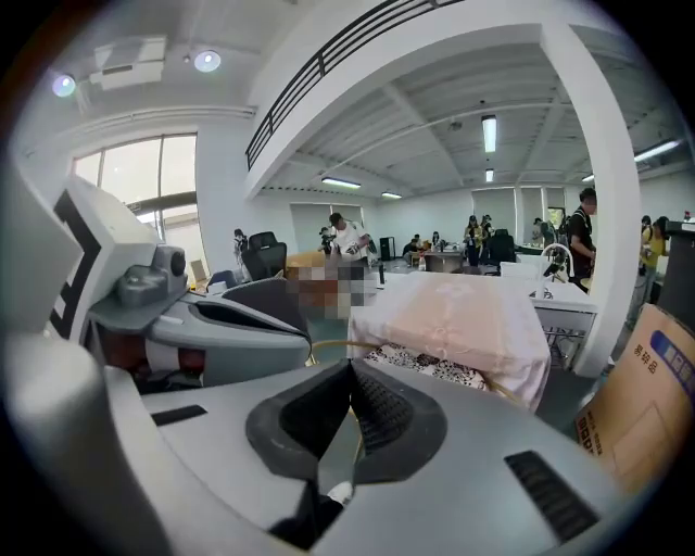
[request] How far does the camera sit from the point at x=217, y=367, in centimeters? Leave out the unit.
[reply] 6.0
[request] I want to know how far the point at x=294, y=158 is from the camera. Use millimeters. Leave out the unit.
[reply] 2306
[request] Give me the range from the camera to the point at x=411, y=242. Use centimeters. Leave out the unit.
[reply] 511.9
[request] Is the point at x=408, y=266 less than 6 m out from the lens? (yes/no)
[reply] yes
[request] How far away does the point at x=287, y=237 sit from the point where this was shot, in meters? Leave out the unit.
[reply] 4.162
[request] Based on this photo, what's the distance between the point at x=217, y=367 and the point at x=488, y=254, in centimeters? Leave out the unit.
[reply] 430.9
